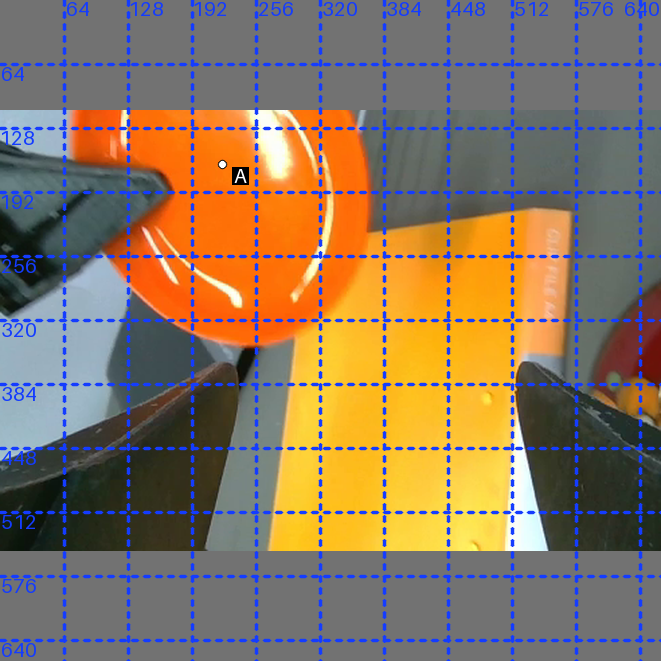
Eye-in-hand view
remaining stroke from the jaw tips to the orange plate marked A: 12.1 cm
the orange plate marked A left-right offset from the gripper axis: 7.2 cm to the left
